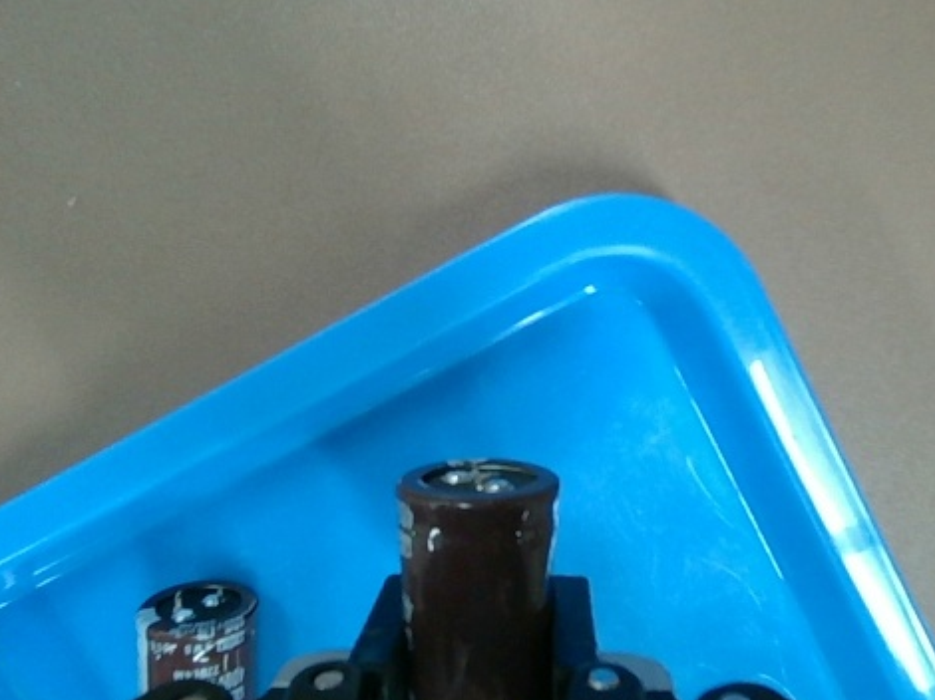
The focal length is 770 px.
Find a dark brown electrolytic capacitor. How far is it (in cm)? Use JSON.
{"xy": [480, 557], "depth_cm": 12.7}
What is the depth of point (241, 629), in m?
0.202
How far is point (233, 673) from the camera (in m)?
0.199
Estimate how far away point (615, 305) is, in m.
0.203
